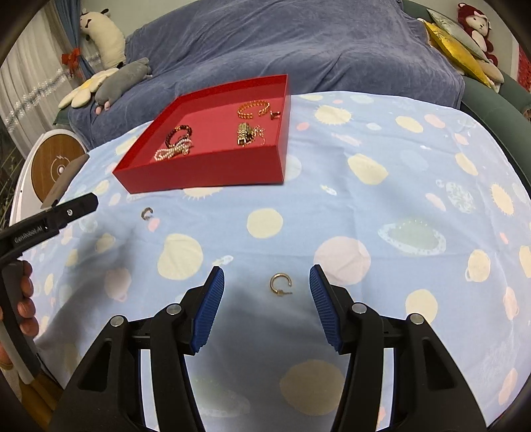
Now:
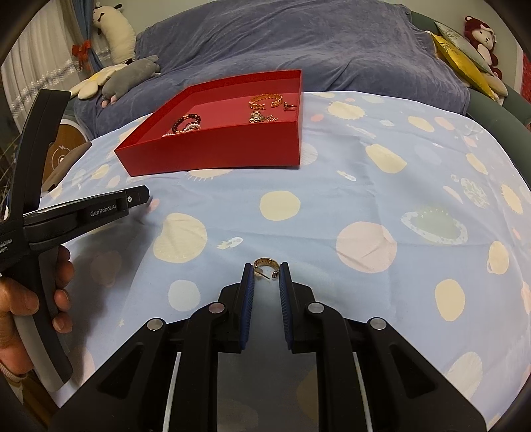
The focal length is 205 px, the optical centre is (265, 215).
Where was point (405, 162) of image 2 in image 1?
[387, 172]
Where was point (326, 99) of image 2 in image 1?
[313, 102]
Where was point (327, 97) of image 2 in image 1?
[315, 100]
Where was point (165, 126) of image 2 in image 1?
[159, 140]
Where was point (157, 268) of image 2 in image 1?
[161, 284]
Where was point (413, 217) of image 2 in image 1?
[390, 229]
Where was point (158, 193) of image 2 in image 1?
[158, 213]
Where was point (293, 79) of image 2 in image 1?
[280, 84]
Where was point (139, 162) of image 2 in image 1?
[136, 180]
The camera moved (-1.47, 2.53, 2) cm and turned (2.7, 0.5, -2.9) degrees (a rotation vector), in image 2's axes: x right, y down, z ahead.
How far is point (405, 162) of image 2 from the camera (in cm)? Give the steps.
Same point in image 1: (387, 172)
Lens distortion: too large to triangulate
Estimated depth ~ 18.2 cm
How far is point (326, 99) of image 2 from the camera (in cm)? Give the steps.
Same point in image 1: (313, 102)
Lens distortion: too large to triangulate
Estimated depth ~ 31.4 cm
